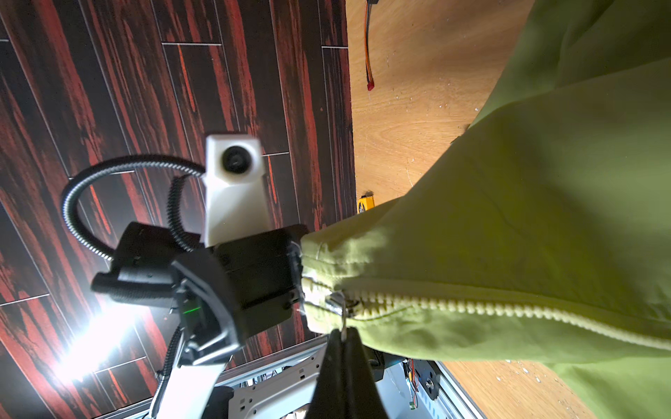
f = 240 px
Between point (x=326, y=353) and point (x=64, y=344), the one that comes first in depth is point (x=326, y=353).
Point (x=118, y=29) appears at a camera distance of 44.9 centimeters.
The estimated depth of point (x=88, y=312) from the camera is 55.2 centimeters.
